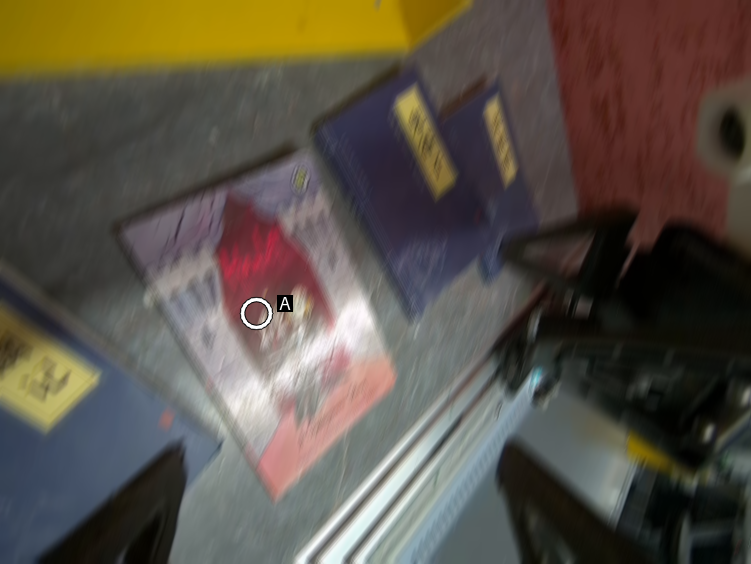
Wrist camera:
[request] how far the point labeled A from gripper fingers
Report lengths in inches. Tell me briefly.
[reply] The point labeled A is located 5.7 inches from the end effector's fingertips.
